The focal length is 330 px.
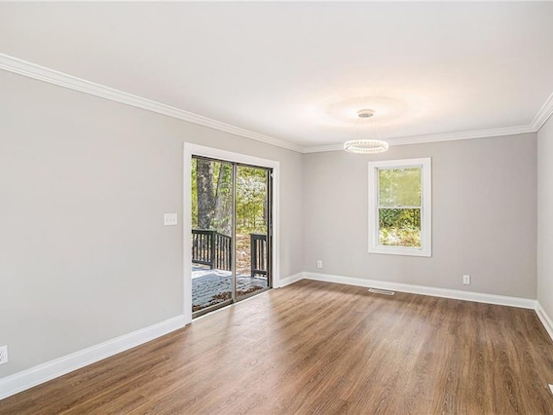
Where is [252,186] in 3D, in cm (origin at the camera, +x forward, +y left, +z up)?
(519, 37, 32)

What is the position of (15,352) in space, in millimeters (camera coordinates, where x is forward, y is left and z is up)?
(2572, 1969, -1091)

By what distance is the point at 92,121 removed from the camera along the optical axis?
3.07m

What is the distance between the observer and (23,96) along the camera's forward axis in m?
2.63

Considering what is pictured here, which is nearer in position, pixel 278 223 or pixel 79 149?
pixel 79 149

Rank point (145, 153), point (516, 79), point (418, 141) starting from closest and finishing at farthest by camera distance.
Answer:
point (516, 79)
point (145, 153)
point (418, 141)

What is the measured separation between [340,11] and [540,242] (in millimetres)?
4153

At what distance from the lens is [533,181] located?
4418 mm

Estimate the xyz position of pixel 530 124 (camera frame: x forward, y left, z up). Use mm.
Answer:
(4281, -3307, 1084)

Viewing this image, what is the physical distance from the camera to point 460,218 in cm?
491

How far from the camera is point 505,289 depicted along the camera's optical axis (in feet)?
15.1

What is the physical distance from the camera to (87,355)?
3.00 metres

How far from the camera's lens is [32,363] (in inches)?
105

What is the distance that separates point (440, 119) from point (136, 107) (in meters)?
3.52

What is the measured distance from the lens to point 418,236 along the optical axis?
529 centimetres

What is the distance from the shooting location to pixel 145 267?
3544 mm

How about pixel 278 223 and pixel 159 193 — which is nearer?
pixel 159 193

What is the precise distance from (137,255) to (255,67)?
2.19 meters

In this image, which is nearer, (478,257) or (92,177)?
(92,177)

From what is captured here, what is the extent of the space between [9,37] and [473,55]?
3121 mm

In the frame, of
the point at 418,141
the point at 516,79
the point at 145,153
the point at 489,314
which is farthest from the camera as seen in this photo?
the point at 418,141

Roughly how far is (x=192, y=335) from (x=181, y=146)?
6.97 ft

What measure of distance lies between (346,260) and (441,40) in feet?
14.0
